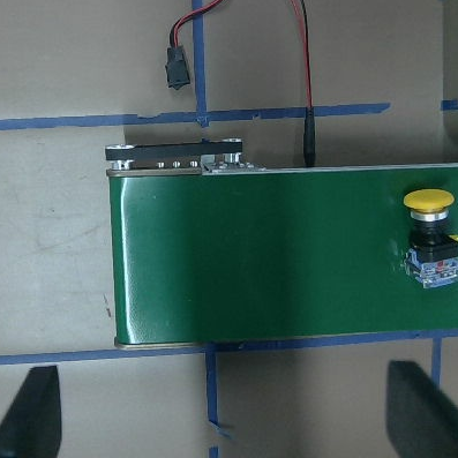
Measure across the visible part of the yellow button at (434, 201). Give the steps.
Physical span ≈ 4.1 cm
Opposite edges: (404, 201), (453, 201)
Span in pixels = 453 - 404 = 49 px
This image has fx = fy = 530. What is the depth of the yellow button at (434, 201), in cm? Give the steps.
Depth = focal length · physical span / span in pixels = 530 · 4.1 / 49 = 44.3 cm
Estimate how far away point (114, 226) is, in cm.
46.0
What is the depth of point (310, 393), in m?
0.57
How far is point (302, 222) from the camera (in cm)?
46.5
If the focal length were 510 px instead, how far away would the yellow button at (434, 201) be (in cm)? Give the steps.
Depth = focal length · physical span / span in pixels = 510 · 4.1 / 49 = 42.7 cm
